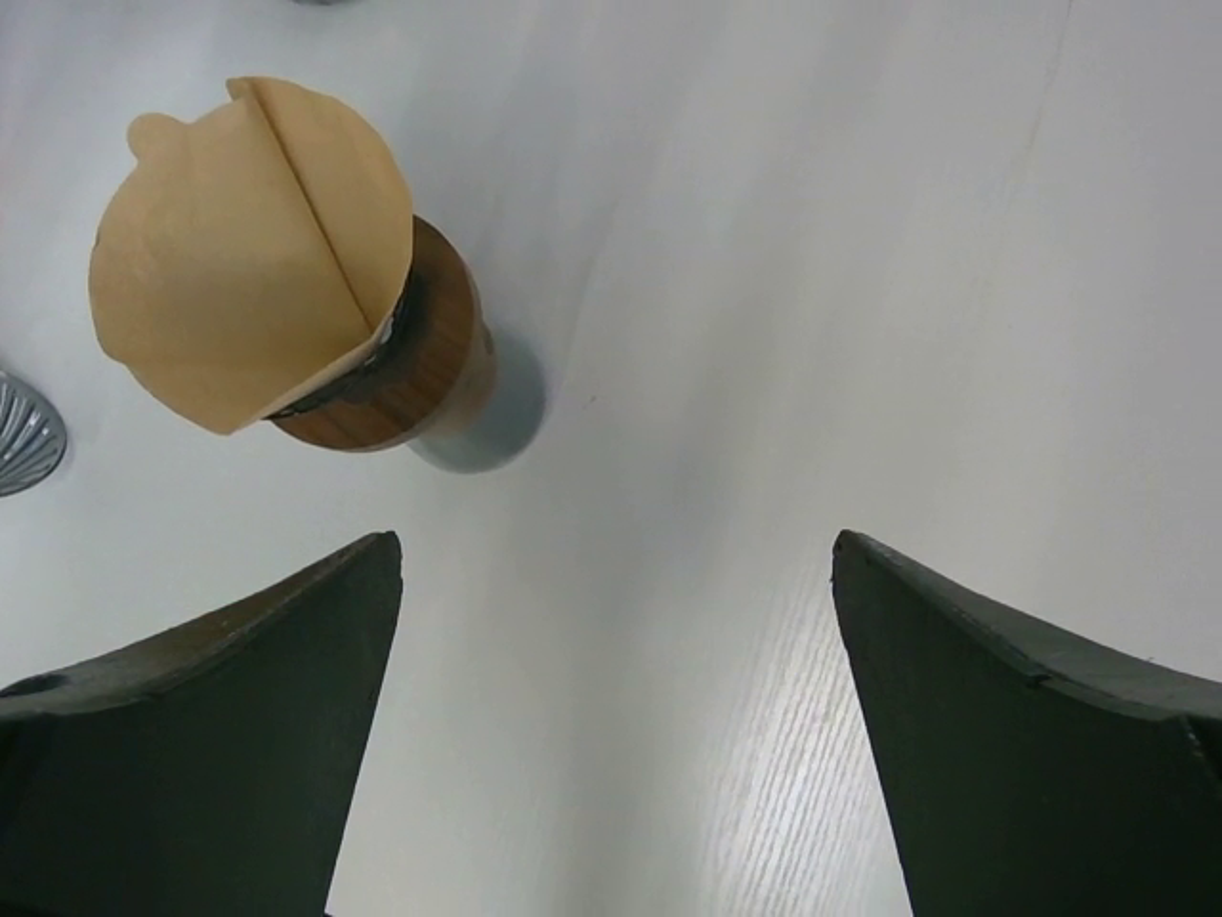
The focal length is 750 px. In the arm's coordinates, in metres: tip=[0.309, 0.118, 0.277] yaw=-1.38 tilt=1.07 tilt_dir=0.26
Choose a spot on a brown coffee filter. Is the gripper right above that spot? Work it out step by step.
Brown coffee filter: at (252, 258)
Going straight down, the gripper lands at: (685, 580)
Gap right in the picture ≈ -0.136 m
Gap up in the picture ≈ 0.107 m
Picture right, in the arm's axes = (cos(yaw), sin(yaw)) = (cos(-1.38), sin(-1.38)) = (0.190, -0.982)
Picture up, in the arm's axes = (-sin(yaw), cos(yaw)) = (0.982, 0.190)
Move = gap right × picture right + gap up × picture up = -0.136 × (0.190, -0.982) + 0.107 × (0.982, 0.190) = (0.079, 0.154) m
Target = tip + move = (0.309, 0.118) + (0.079, 0.154) = (0.388, 0.272) m
Distance to move = √(0.079² + 0.154²) = 0.173 m
Lined up (within 0.02 m)? 0.173 ≥ 0.02, so no
